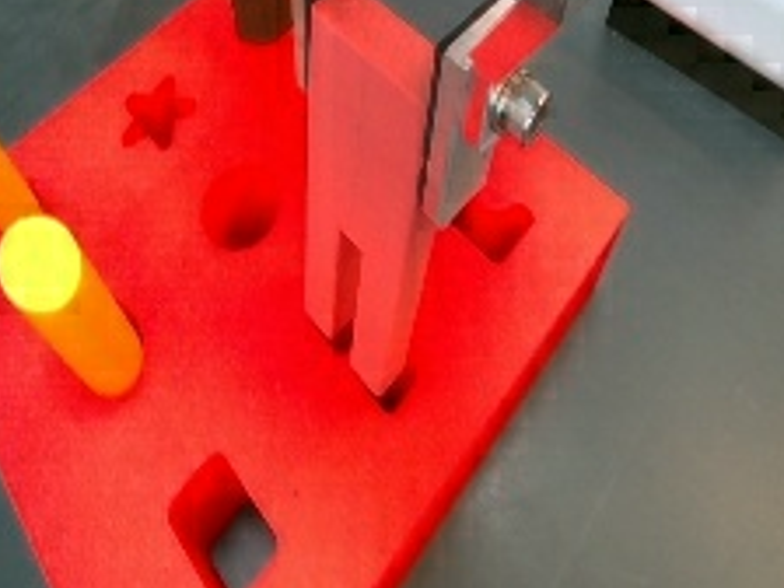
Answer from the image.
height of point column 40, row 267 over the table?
It's 99 mm up.
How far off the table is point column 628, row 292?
Its height is 0 mm.
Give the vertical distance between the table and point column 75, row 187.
It's 49 mm up.
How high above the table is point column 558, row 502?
It's 0 mm up.
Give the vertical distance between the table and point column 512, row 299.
It's 50 mm up.
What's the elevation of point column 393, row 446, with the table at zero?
It's 49 mm up.
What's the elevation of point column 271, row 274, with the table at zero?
It's 50 mm up.
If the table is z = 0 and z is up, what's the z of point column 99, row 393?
Its height is 53 mm.
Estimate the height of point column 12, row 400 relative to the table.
Its height is 49 mm.
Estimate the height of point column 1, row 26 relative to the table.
It's 41 mm up.
